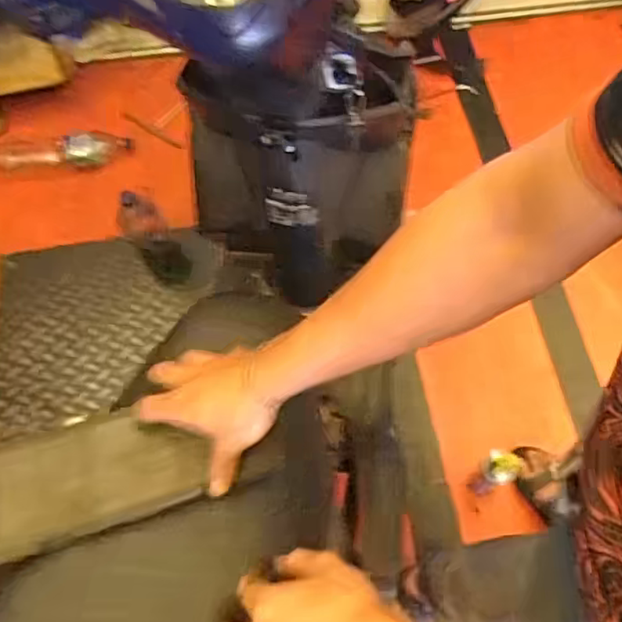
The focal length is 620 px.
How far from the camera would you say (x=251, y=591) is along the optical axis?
1.650 ft

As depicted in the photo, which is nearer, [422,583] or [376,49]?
[376,49]

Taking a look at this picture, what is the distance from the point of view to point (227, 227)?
1.178 meters

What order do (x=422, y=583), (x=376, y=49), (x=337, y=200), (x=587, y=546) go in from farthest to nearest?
(x=422, y=583) → (x=337, y=200) → (x=376, y=49) → (x=587, y=546)

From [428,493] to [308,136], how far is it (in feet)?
2.676

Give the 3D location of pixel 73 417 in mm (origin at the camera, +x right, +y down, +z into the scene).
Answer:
(-496, 221, 1517)

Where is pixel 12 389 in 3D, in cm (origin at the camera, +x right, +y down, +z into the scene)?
(-63.7, 16.2, 156.4)

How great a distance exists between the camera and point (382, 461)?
1.038 m

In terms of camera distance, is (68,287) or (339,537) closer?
(339,537)

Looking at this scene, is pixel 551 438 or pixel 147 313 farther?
pixel 147 313

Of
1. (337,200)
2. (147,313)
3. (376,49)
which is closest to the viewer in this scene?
(376,49)

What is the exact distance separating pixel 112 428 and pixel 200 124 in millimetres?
529

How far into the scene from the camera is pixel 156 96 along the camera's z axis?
6.390ft

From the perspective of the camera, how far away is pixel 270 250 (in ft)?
4.019

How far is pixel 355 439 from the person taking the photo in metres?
1.020

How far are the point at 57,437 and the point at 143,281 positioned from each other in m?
1.022

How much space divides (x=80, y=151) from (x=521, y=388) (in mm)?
1319

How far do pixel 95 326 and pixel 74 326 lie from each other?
0.052 metres

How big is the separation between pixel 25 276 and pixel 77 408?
1.345 ft

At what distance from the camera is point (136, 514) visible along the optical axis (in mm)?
586

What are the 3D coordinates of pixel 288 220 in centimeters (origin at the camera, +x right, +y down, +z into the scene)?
(-2.9, -15.1, 102.5)

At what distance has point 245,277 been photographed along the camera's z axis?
1264mm

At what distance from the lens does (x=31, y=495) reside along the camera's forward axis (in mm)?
607
